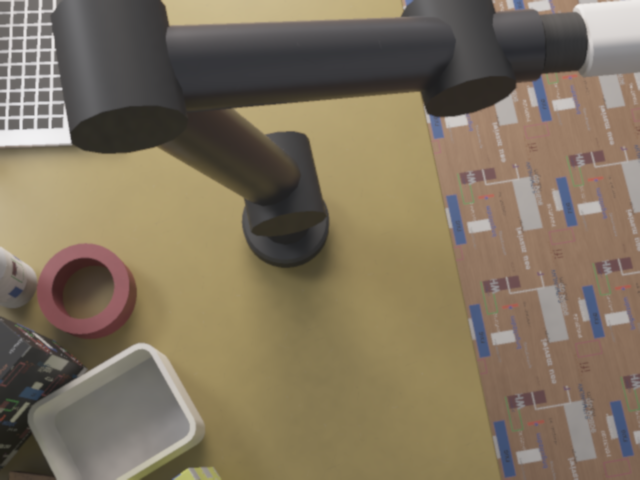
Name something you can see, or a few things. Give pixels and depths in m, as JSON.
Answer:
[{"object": "bin", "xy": [117, 419], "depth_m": 1.090}]

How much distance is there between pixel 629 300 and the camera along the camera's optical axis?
186.3cm

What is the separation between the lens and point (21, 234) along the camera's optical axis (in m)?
1.150

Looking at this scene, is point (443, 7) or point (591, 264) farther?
point (591, 264)

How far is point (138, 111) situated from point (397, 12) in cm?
69.7

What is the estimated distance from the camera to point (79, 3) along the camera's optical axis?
614 millimetres

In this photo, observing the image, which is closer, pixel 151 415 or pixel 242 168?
pixel 242 168

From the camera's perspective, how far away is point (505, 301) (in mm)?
1863

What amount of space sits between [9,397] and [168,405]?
0.706 feet

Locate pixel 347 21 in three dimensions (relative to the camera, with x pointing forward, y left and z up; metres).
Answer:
(0.725, -0.022, 0.177)

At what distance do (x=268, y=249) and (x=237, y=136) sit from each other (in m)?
0.347

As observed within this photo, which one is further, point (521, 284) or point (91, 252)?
point (521, 284)

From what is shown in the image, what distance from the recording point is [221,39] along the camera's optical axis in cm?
65.6

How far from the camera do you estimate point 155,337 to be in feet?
3.667

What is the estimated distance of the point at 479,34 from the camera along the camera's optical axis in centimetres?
76.7

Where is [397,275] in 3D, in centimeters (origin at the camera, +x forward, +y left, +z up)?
(113.6, -9.8, -4.5)

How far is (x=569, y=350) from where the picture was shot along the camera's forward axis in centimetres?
183.8

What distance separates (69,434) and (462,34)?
673mm
